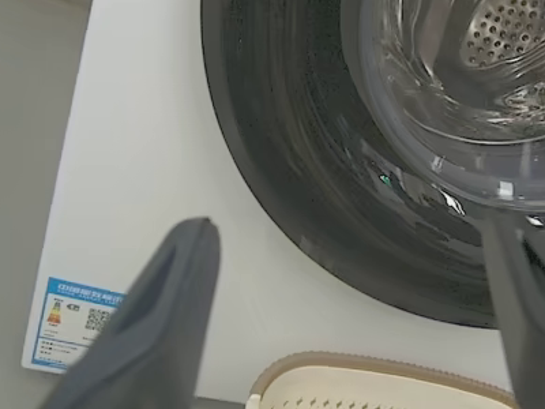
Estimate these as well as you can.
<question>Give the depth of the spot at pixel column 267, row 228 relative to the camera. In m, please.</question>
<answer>Roughly 0.521 meters from the viewpoint.</answer>
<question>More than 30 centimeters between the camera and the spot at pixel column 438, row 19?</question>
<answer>yes</answer>
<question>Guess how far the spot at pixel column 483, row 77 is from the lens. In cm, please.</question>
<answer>Around 48.9 centimeters.</answer>
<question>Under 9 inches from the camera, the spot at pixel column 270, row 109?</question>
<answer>no</answer>
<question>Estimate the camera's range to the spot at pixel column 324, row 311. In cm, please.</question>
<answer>Somewhere near 57.9 centimeters.</answer>
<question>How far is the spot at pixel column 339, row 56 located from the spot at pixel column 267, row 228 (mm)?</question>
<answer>Roughly 153 millimeters.</answer>
